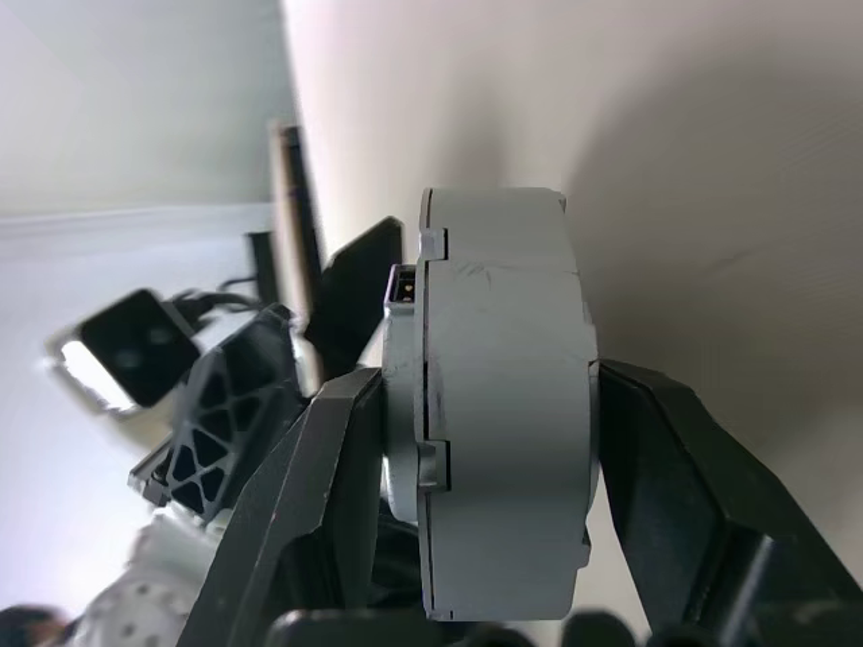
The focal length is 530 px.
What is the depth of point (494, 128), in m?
0.175
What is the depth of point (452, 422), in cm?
8.2
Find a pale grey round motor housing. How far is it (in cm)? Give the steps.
Position in the image: (490, 337)
Endpoints: (387, 404), (598, 404)
Apparent span = 598 - 387 = 211 px
True span ≈ 3.4 cm
Distance = focal length × true span / apparent span = 530 × 3.4 / 211 = 8.5 cm
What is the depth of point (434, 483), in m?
0.083
